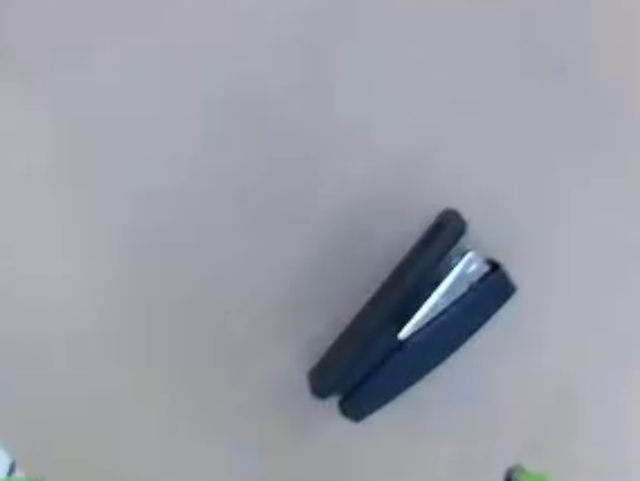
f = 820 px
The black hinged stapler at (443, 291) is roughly 2 inches across.
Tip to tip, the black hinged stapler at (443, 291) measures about 4 inches.
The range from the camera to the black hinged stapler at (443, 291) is 16 inches.
